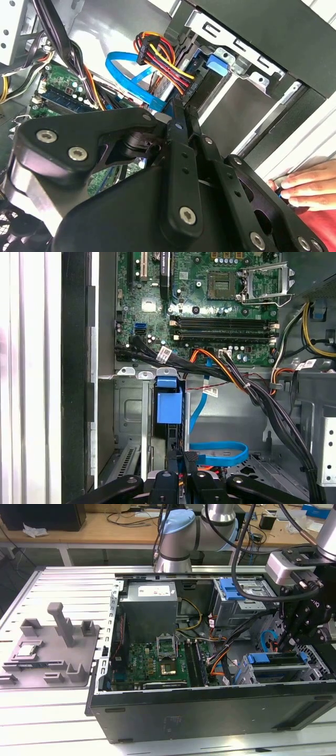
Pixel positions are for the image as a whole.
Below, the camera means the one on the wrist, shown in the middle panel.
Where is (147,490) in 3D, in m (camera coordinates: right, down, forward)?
(-0.010, 0.056, 0.105)

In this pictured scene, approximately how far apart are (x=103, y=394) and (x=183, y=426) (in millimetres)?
125

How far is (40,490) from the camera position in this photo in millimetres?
344

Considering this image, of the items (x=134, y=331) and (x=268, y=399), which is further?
(x=134, y=331)

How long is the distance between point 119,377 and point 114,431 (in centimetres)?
17.4

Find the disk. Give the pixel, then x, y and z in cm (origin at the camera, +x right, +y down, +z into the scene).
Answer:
(169, 401), at (0.2, 1.8, 17.9)

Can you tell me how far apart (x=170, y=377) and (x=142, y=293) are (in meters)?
0.19

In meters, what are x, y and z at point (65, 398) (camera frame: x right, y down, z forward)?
(-0.079, 0.014, 0.161)

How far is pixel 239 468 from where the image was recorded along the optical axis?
0.30 meters

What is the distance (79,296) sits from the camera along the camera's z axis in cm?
15.8

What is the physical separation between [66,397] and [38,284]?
0.27m

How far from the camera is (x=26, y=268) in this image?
0.33 meters

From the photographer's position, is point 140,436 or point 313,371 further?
point 140,436

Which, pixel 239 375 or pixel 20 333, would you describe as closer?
pixel 239 375

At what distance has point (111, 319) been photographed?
0.29m

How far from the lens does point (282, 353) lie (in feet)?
1.03

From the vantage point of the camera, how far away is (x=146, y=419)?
0.596 ft

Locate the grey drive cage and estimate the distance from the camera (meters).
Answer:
(128, 410), 0.332 meters

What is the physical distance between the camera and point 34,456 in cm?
34.2
